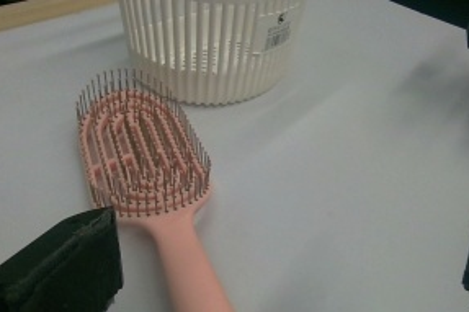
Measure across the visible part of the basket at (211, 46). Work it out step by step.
True size ≈ 12.8 cm
Edges: (129, 52), (290, 52)
Size in the image = 290 - 129 = 161 px
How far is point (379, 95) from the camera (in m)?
0.345
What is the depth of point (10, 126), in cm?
24.2
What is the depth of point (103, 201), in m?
0.198
